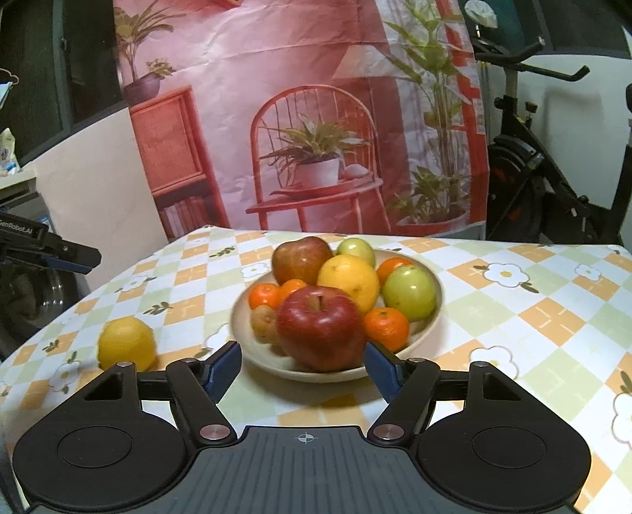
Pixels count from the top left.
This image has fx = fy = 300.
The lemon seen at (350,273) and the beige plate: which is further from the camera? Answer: the beige plate
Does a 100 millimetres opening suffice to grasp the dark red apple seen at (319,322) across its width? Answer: yes
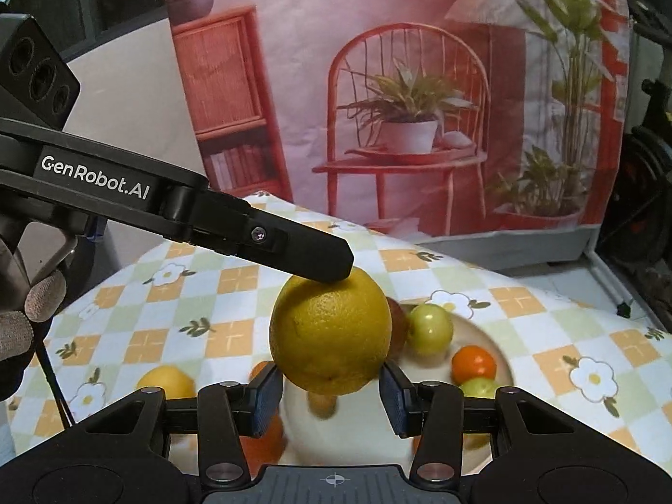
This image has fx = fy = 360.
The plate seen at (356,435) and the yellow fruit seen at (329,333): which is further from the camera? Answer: the plate
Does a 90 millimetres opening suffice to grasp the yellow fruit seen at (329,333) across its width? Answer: yes
